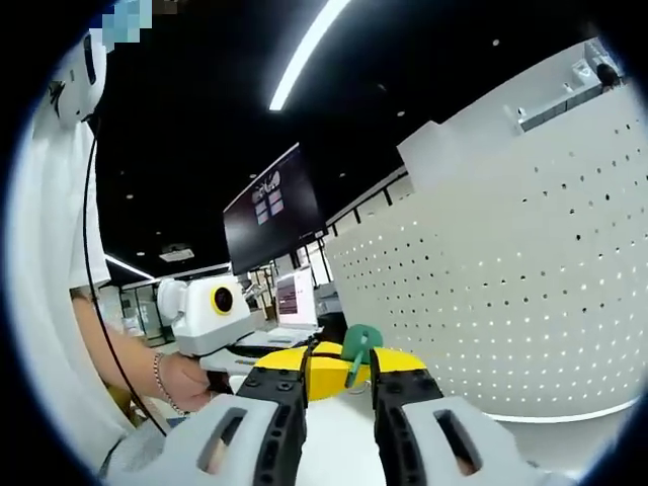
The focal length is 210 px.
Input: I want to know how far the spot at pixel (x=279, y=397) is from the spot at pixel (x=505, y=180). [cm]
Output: Looks like 26.0 centimeters.
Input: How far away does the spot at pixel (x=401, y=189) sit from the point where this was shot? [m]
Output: Looks like 3.672 meters.
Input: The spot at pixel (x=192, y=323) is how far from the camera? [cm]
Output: Roughly 14.1 centimeters from the viewpoint.
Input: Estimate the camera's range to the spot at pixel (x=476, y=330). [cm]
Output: 22.3 centimeters from the camera.
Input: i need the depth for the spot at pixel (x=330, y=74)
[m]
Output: About 1.693 meters.
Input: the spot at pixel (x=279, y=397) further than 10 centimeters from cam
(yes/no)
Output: no
